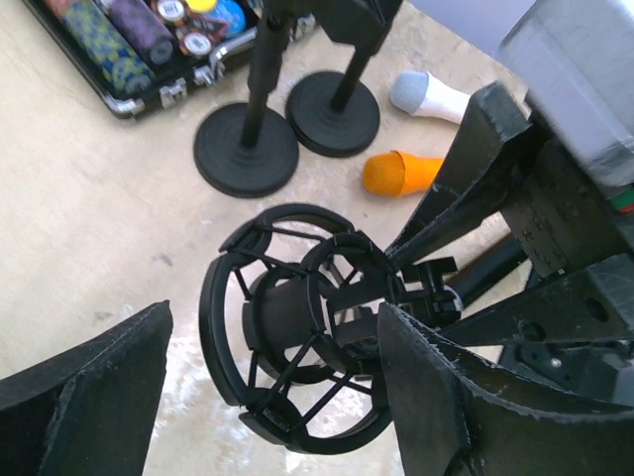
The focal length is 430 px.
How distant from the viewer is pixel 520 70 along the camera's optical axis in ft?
0.312

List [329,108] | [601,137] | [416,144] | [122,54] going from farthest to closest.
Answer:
1. [416,144]
2. [329,108]
3. [122,54]
4. [601,137]

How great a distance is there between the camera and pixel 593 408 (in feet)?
0.200

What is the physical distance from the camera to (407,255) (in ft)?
0.670

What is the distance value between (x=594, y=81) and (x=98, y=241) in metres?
0.393

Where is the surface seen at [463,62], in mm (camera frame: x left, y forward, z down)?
(-194, 576, -233)

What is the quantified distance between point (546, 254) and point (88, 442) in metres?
0.156

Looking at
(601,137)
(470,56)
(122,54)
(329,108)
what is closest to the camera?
(601,137)

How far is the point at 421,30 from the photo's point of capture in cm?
57.8

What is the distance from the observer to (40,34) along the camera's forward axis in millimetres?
435

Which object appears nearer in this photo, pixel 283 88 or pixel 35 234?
pixel 35 234

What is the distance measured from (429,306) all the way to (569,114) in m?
0.135

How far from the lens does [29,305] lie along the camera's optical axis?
0.348m

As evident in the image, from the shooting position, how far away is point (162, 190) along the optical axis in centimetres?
41.2

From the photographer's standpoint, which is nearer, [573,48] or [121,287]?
[573,48]

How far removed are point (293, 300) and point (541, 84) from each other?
10.0cm

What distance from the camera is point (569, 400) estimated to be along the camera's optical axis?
71 mm

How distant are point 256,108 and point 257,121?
0.020 meters

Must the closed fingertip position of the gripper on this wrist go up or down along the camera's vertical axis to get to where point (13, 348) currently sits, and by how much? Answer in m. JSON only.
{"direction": "down", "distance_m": 0.066}

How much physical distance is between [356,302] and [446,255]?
0.322 meters

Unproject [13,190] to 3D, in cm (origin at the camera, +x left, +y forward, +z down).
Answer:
(28.0, 37.6, -4.3)

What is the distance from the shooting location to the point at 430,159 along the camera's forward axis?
0.460 m

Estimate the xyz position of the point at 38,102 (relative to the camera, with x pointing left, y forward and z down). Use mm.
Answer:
(280, 410, -135)

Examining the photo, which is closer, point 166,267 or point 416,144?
point 166,267

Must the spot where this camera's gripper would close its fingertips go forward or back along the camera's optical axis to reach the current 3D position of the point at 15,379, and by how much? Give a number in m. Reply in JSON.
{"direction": "back", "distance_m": 0.068}

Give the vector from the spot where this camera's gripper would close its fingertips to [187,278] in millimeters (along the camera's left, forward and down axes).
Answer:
(106, 244, 12)

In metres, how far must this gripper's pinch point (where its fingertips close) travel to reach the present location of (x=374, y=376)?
0.050
